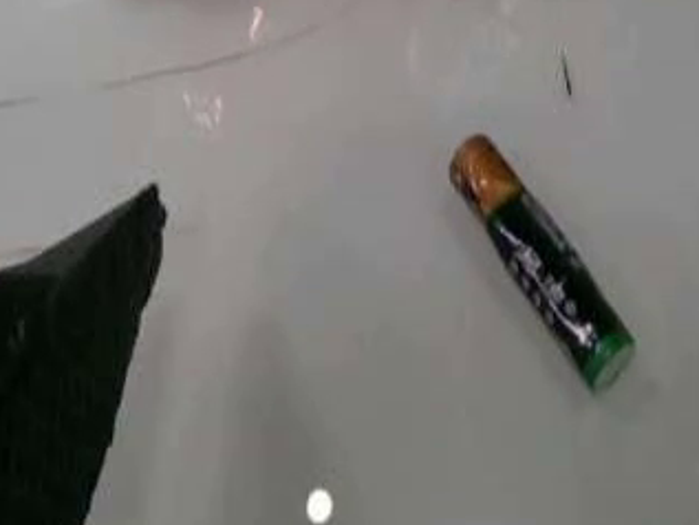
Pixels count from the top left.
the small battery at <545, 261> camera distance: 0.132 m
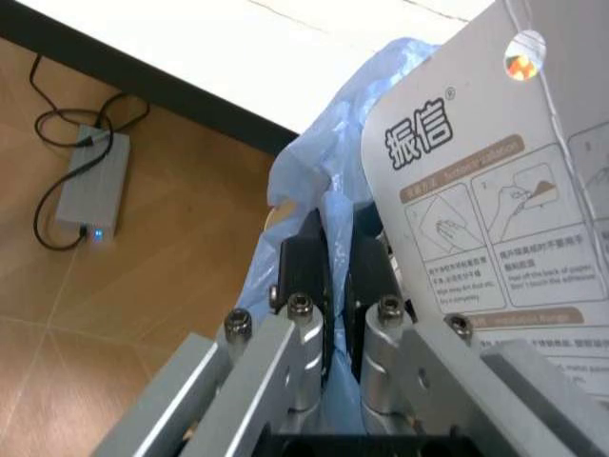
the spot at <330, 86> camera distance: 0.281 m
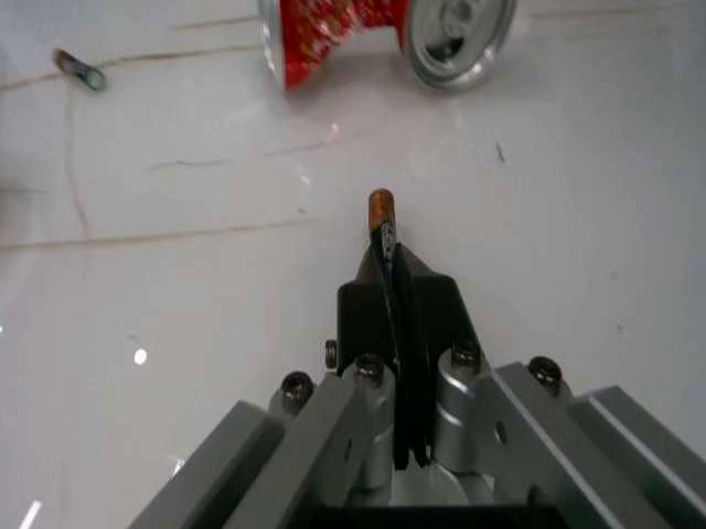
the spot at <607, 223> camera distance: 0.151 m
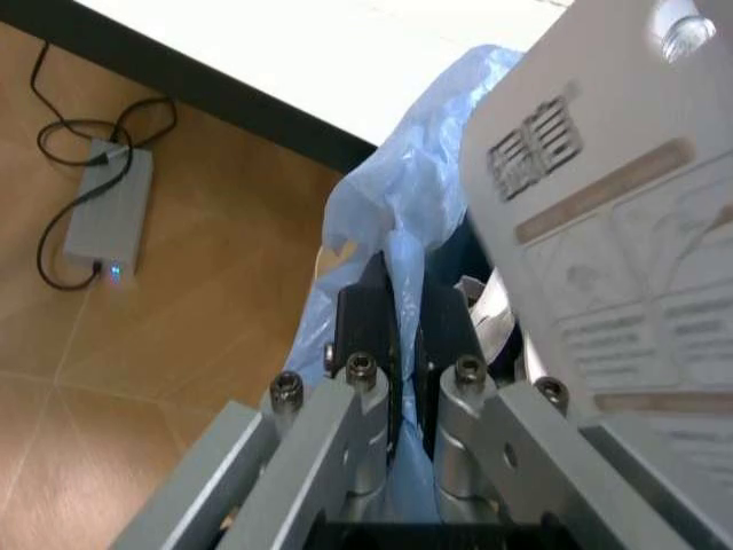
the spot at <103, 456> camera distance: 0.749 m
